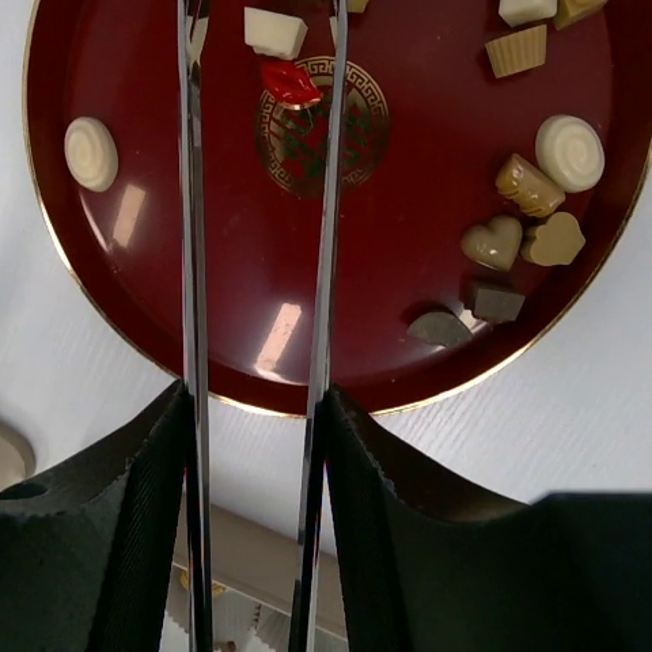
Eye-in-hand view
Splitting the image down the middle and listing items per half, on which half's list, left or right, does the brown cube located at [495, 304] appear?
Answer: right
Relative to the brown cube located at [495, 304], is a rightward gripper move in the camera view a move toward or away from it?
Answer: toward
